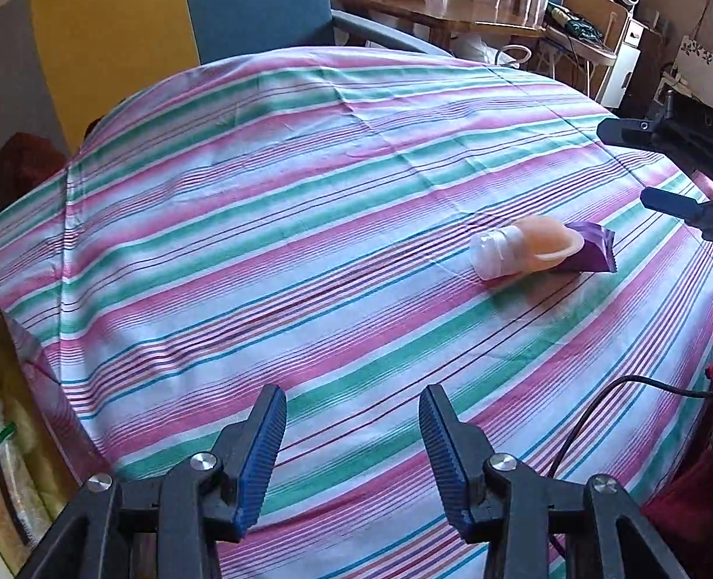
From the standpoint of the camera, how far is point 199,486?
0.07m

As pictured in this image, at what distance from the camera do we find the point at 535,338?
0.23m

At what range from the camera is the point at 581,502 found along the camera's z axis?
2.41 inches

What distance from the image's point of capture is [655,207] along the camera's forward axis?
0.21 meters

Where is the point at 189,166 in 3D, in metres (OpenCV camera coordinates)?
(-0.173, -0.128, 0.330)

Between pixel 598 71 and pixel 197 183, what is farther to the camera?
pixel 598 71

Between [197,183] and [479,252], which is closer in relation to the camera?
[479,252]

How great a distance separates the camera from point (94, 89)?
57.5 cm

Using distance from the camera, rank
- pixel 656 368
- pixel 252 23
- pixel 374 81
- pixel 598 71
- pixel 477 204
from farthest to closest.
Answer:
pixel 598 71 → pixel 252 23 → pixel 374 81 → pixel 477 204 → pixel 656 368

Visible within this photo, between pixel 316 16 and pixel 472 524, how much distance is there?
3.424 feet

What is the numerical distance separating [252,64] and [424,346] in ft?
1.27

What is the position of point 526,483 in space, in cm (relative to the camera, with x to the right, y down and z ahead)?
(3.8, 4.3, 6.6)

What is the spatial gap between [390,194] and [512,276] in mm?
131

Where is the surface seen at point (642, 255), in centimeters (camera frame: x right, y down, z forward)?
(30.3, -3.8, 29.1)

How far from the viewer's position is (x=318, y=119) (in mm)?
383

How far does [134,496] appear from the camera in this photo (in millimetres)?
62

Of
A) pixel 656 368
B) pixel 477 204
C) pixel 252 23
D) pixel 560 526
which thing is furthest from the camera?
pixel 252 23

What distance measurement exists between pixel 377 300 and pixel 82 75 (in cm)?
86.8

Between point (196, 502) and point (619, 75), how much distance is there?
251.0 centimetres

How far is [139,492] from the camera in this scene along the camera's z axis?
0.210 feet

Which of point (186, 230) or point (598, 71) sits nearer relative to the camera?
point (186, 230)

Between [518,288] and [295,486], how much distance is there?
8.32 inches

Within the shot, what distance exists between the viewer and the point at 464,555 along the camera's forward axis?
14.9 cm
